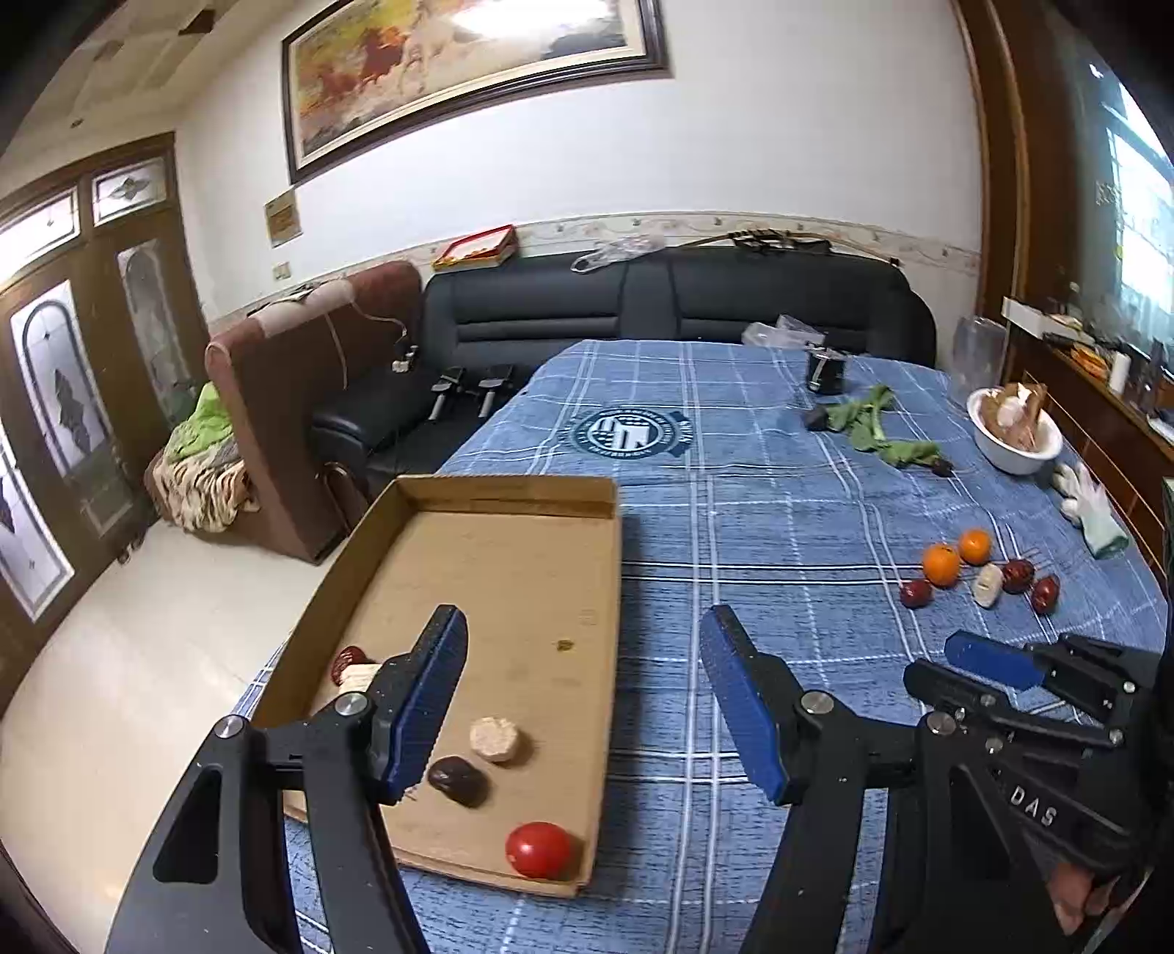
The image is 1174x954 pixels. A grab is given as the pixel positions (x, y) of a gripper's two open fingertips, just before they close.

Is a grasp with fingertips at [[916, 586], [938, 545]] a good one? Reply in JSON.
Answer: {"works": true}

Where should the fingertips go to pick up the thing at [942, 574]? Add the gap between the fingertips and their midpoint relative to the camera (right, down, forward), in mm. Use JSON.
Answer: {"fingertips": [[916, 547], [961, 591]], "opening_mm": 59, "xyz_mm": [289, 62, 281]}

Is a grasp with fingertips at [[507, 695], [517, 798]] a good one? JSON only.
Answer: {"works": true}

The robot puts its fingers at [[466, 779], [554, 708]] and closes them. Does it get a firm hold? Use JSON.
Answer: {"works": false, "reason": "blocked"}

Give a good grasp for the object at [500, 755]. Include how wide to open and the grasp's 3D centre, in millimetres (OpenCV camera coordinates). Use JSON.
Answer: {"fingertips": [[463, 722], [541, 762]], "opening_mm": 53, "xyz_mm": [-47, 139, 222]}

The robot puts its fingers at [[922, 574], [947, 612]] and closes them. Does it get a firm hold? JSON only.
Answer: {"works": false, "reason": "misses"}

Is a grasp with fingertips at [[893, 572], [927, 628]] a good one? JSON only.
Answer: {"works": true}

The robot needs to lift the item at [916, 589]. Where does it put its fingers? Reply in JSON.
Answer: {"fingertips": [[903, 580], [925, 616]]}

